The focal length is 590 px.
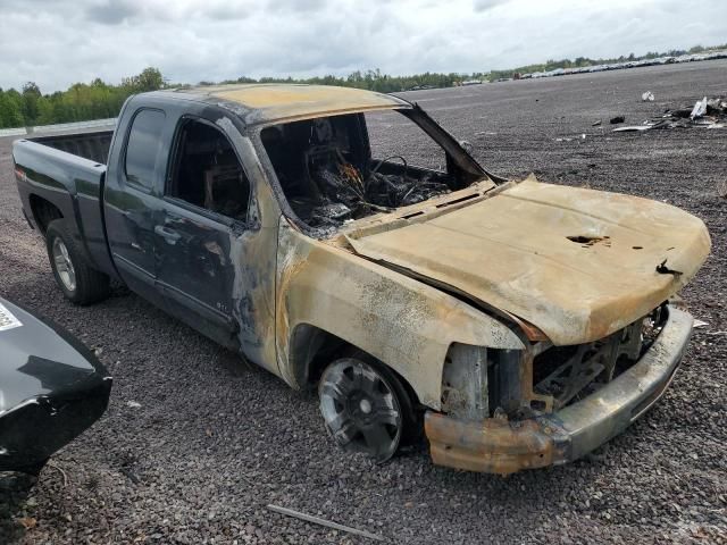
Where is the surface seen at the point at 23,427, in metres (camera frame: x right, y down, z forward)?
(-1.30, 0.59, 2.26)

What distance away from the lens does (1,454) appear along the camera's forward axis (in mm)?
2221

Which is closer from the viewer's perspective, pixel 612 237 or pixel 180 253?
pixel 612 237

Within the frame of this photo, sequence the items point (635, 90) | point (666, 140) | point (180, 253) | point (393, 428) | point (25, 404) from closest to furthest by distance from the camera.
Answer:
point (25, 404), point (393, 428), point (180, 253), point (666, 140), point (635, 90)

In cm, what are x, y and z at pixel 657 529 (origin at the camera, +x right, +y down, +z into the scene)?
(121, 106, 244)

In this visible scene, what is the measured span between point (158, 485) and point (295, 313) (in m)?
1.08

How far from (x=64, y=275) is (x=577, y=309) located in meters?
4.62

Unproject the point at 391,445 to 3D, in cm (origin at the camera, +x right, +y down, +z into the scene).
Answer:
(14, 85, 291)

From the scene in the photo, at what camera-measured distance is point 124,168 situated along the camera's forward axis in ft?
13.4

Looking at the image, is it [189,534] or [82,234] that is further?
[82,234]

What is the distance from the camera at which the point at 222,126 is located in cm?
341

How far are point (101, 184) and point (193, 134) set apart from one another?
934 millimetres

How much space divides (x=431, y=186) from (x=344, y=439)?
2008 millimetres

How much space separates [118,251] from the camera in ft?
13.9

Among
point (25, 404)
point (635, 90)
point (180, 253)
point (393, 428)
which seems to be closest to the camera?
point (25, 404)

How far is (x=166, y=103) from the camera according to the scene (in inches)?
153

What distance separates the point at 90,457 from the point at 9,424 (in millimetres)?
1026

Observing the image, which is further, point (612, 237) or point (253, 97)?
point (253, 97)

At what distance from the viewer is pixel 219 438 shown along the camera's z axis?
325 centimetres

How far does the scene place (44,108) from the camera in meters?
41.9

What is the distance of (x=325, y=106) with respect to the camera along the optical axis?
374 centimetres

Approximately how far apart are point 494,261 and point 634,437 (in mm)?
1217

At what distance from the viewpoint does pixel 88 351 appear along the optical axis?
2752 mm
